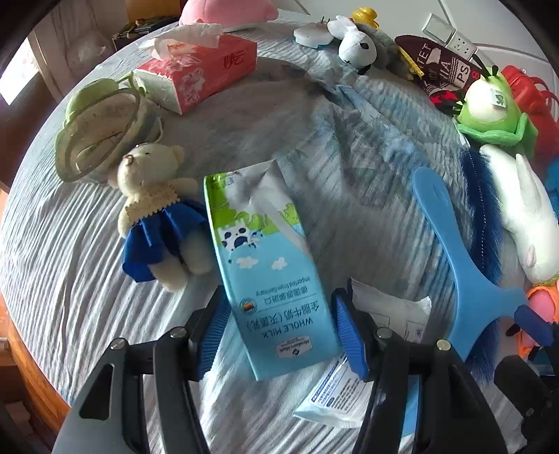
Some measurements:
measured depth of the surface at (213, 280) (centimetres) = 13.7
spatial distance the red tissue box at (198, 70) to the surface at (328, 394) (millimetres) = 276
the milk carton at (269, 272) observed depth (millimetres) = 107
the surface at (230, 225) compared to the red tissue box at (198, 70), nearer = surface at (230, 225)
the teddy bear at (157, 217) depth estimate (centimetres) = 11.8
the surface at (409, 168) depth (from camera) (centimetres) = 18.8
